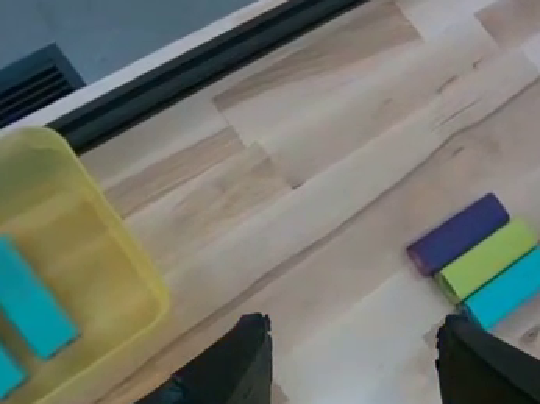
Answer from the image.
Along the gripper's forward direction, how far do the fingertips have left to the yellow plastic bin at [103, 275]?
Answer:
19.4cm
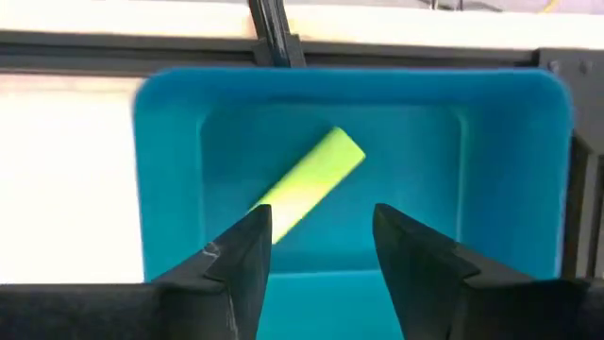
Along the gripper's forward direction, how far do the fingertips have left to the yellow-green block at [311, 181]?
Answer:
7.4cm
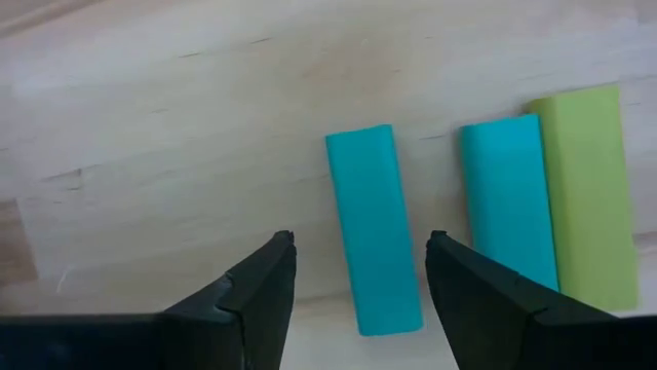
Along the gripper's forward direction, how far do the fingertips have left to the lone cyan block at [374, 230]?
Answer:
1.3cm
